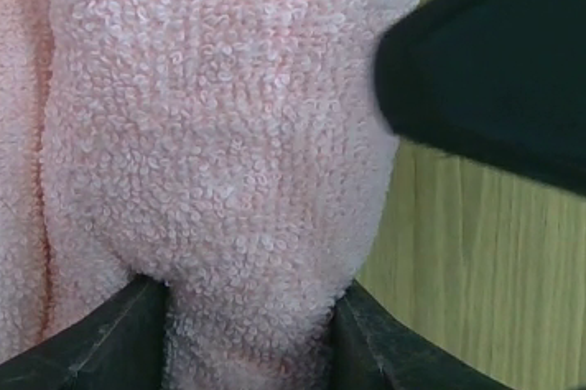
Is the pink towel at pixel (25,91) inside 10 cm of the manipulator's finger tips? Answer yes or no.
yes

